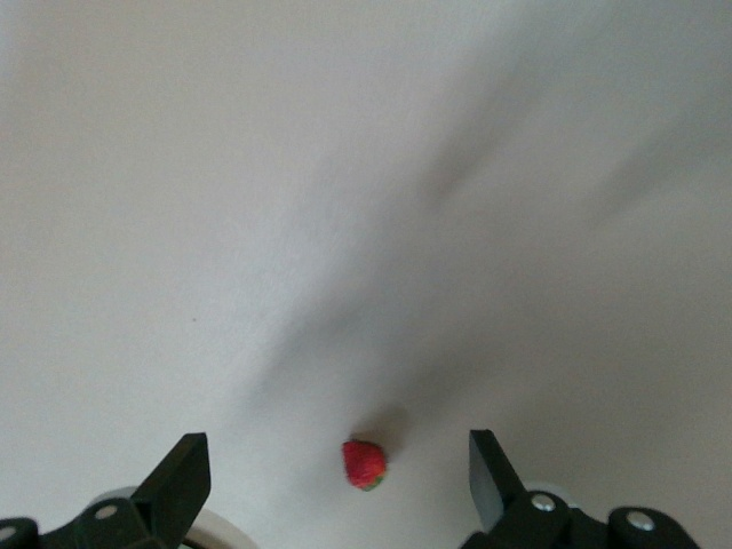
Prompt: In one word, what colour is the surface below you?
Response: White

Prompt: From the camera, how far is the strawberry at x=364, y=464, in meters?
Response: 0.33

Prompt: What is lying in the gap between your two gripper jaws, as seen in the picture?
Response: A red strawberry

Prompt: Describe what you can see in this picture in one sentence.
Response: A red strawberry lies on a plain, pale surface with soft shadows across it, and the two black jaws of my gripper reach in from the bottom edge.

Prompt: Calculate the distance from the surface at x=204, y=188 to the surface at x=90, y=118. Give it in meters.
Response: 0.08

